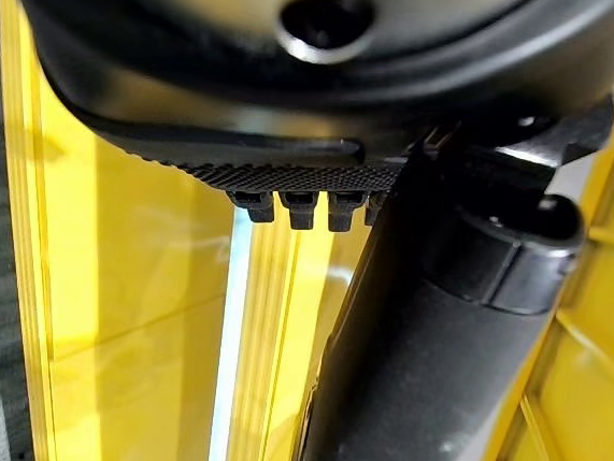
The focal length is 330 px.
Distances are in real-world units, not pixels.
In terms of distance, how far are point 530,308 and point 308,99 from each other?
0.05 metres

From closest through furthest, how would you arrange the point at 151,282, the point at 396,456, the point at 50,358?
the point at 396,456, the point at 50,358, the point at 151,282

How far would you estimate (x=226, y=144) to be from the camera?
0.06m

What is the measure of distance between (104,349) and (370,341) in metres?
0.70

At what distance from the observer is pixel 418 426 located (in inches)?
2.82

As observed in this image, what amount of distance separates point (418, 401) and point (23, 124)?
555 mm

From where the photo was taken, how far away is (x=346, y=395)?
0.08 meters

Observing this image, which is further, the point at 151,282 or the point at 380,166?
the point at 151,282

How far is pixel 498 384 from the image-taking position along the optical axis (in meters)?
0.07

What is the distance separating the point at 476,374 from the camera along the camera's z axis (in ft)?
0.21

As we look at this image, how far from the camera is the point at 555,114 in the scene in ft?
0.18

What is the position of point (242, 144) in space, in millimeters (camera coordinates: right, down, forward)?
(-12, -16, 63)

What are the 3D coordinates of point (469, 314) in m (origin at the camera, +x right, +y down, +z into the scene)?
(0.031, 0.016, 0.060)

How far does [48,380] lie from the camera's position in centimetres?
53.6

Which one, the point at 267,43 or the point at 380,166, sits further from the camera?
the point at 380,166

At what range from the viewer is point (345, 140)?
61 mm

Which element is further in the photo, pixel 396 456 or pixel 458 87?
pixel 396 456

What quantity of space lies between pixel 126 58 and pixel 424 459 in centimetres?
10.1

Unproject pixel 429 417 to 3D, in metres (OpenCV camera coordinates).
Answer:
(0.028, 0.042, 0.070)

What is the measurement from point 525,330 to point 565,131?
0.122ft

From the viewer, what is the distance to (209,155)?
6.8cm

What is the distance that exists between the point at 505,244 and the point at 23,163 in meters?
0.57

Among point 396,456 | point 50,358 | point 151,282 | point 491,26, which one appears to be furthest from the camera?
point 151,282
